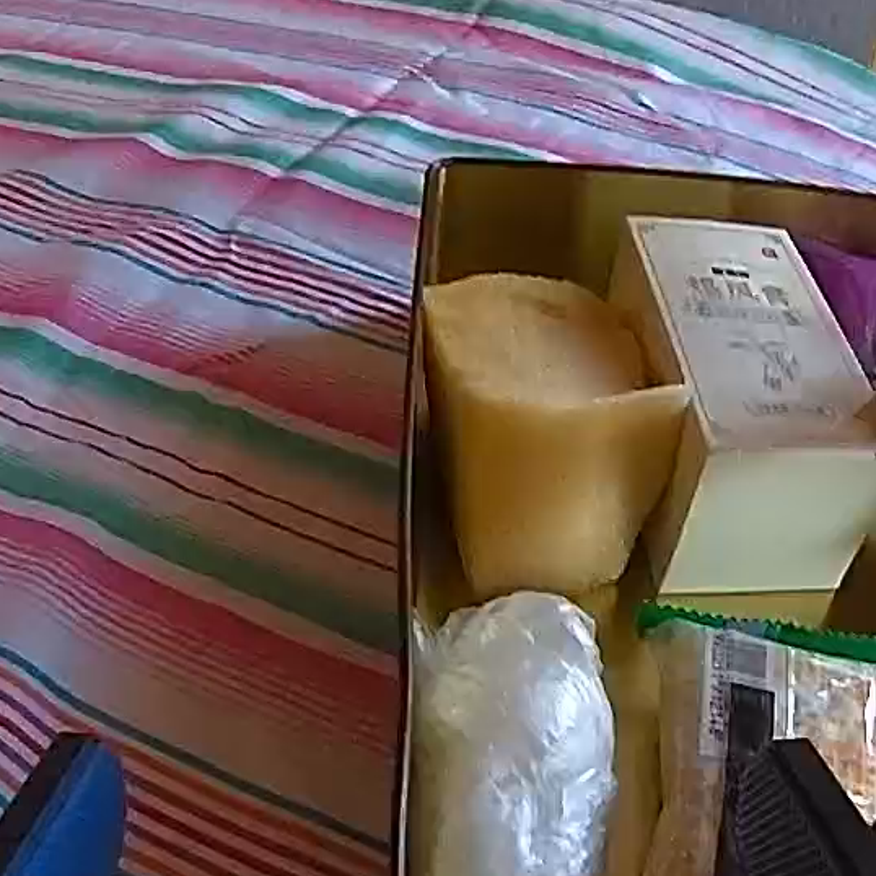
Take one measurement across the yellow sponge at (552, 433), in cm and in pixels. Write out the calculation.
Actual size ≈ 5.5 cm
Endpoints: (439, 444), (689, 420)
Size in pixels = √((689 − 439)² + (444 − 420)²) = 251 px
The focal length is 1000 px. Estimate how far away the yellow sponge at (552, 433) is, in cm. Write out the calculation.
Depth = focal length × actual size / size in pixels = 1000 × 5.5 / 251 = 21.9 cm
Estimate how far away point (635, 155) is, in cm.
39.8
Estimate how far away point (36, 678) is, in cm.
21.1
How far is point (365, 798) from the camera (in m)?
0.20
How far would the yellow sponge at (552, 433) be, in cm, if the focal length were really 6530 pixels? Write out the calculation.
Depth = focal length × actual size / size in pixels = 6530 × 5.5 / 251 = 143.1 cm
